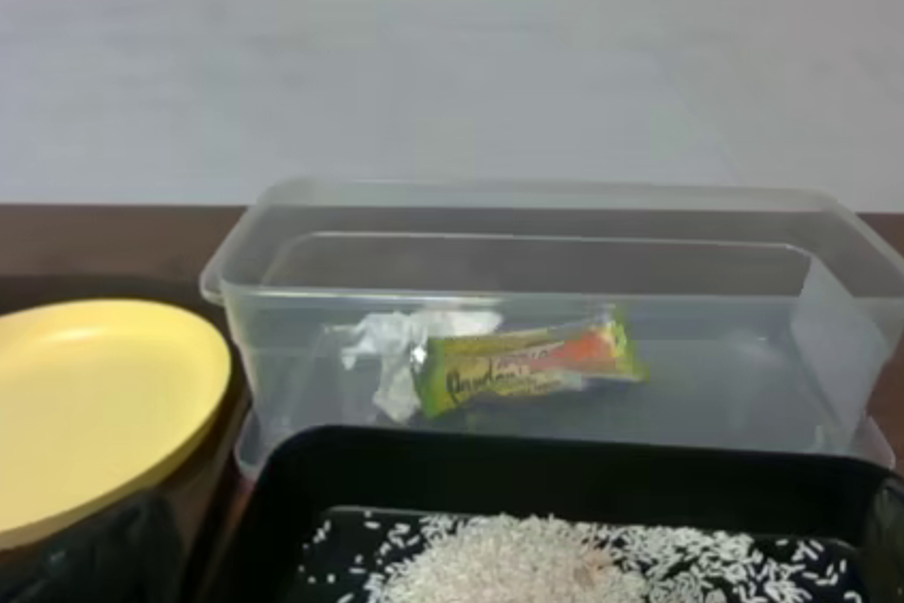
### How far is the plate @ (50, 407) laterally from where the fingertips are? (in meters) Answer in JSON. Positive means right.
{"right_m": -0.246}

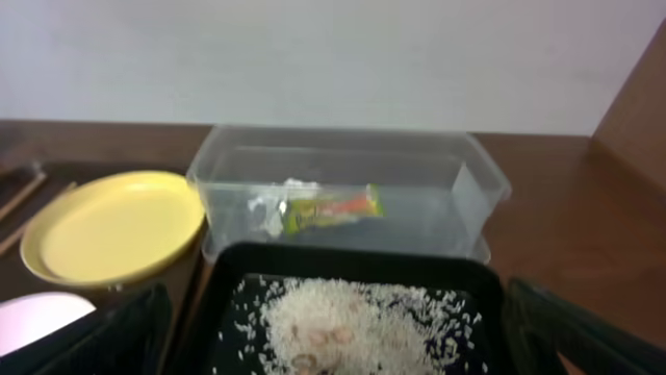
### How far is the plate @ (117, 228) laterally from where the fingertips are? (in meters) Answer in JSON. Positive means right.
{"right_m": -0.254}

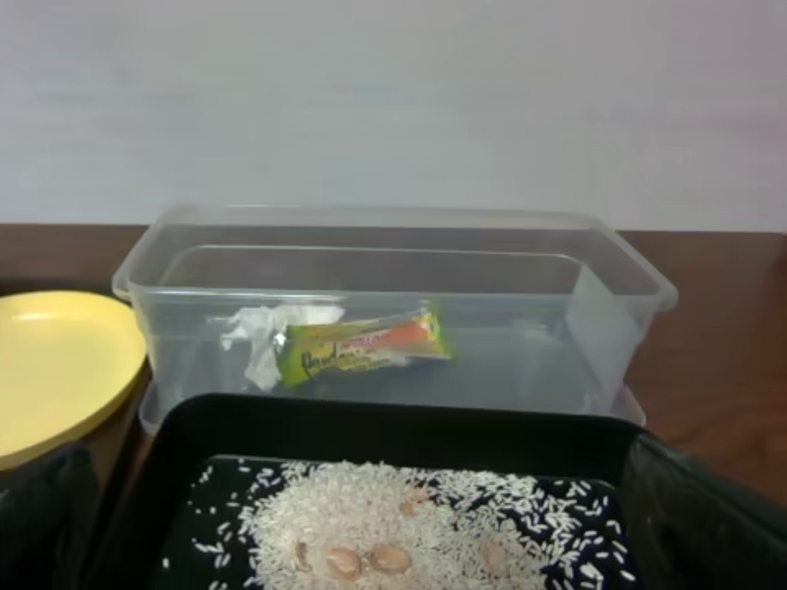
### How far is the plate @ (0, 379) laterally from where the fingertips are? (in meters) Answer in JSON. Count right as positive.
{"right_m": -0.244}

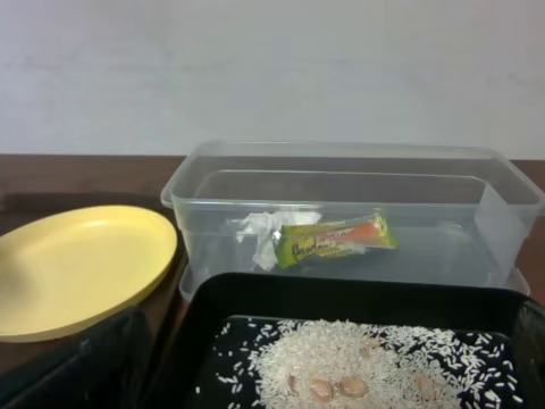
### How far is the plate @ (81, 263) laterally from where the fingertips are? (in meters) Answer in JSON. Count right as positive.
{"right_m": -0.246}

